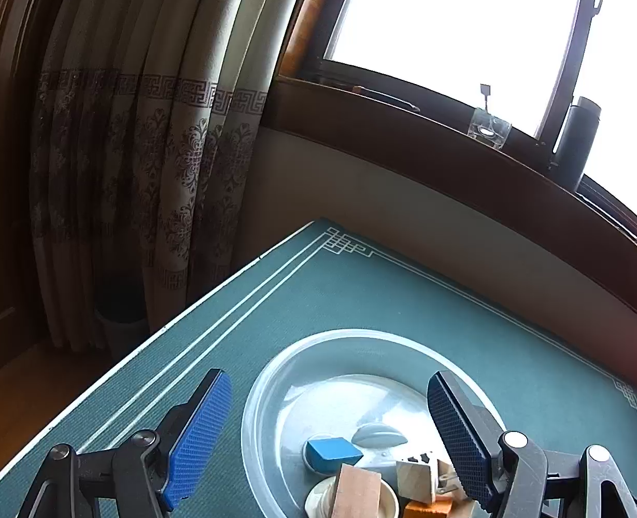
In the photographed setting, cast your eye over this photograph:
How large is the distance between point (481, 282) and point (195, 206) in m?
0.582

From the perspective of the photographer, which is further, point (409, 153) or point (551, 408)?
point (409, 153)

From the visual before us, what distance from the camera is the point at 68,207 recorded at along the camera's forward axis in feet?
2.022

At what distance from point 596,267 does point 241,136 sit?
0.718m

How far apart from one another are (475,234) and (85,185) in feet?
2.817

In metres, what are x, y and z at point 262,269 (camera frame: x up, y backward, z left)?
(-0.012, -0.379, 0.067)

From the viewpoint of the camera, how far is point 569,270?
44.2 cm

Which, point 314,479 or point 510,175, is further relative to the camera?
point 510,175

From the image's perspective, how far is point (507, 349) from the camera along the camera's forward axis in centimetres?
37.4

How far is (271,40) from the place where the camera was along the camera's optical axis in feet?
1.623

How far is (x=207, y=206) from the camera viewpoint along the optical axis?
643 millimetres

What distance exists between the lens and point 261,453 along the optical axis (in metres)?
0.167

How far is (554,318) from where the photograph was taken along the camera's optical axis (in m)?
0.473

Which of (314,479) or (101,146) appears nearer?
(314,479)

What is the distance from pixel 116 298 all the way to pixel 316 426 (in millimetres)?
846

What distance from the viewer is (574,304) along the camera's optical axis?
449 millimetres

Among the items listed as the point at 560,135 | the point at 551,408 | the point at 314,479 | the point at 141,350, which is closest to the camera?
the point at 314,479

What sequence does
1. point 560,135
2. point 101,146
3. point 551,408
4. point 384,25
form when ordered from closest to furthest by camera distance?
point 551,408
point 560,135
point 384,25
point 101,146

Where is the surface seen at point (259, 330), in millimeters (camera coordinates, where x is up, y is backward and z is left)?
(-68, -295, 56)

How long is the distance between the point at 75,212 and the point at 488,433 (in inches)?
35.25

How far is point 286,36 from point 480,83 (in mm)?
386

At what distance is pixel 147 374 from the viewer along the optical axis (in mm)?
214

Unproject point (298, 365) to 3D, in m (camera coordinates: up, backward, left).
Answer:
(-0.085, -0.244, 0.017)
